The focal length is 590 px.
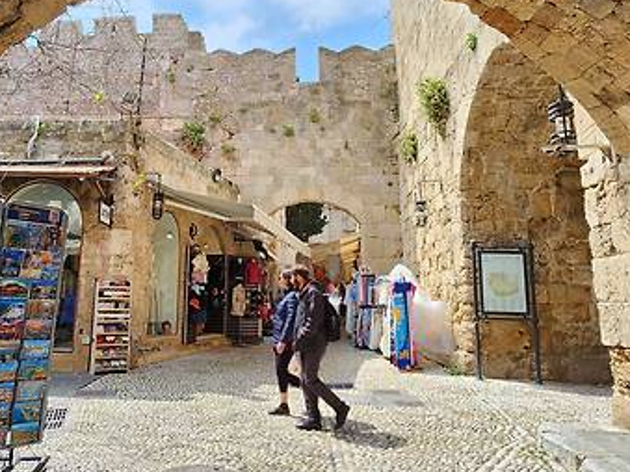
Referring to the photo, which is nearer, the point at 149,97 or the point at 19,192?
the point at 19,192

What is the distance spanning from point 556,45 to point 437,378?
5.72 m

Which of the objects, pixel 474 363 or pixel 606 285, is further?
pixel 474 363

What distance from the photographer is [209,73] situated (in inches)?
619

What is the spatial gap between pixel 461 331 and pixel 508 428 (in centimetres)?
317

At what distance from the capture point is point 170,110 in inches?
624

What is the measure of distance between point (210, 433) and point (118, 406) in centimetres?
155

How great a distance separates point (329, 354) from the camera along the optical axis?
11505 mm

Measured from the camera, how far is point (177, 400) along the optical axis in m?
6.61

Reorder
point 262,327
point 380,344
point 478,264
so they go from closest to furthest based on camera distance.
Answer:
point 478,264, point 380,344, point 262,327

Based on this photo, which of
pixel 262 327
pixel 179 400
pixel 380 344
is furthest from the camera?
pixel 262 327

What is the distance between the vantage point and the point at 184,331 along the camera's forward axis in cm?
1092

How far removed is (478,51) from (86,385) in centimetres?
646

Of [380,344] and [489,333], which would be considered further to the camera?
[380,344]

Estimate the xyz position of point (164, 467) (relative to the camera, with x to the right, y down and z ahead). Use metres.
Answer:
(-1.09, 1.64, 4.33)

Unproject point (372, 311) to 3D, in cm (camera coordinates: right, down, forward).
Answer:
(112, 147, 1227)

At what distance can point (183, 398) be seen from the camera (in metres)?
6.72

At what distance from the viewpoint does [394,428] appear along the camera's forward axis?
18.6 ft

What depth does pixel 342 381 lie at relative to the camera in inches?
318

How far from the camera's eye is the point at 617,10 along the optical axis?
327cm

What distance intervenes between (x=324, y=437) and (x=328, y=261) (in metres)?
17.8

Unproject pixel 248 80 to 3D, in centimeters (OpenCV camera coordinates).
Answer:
(-186, -426, 1563)

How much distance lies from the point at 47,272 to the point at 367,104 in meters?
13.1
